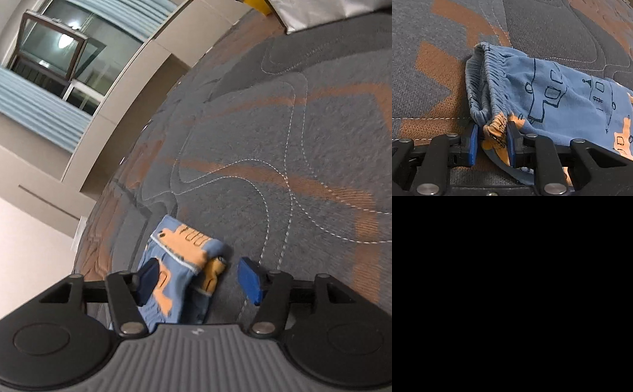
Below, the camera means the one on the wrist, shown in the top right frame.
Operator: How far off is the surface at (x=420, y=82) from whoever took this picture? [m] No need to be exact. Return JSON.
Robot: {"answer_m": 0.17}
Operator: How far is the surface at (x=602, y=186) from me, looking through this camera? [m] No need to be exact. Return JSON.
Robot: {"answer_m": 0.06}
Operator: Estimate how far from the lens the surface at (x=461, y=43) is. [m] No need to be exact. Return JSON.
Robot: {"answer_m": 0.23}
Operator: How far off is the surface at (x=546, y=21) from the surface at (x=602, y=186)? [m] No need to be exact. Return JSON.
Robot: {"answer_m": 0.35}
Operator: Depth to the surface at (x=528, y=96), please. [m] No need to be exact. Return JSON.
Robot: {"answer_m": 0.18}
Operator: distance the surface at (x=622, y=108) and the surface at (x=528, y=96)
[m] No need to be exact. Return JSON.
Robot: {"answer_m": 0.16}
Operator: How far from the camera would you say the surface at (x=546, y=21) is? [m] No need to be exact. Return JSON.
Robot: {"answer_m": 0.37}
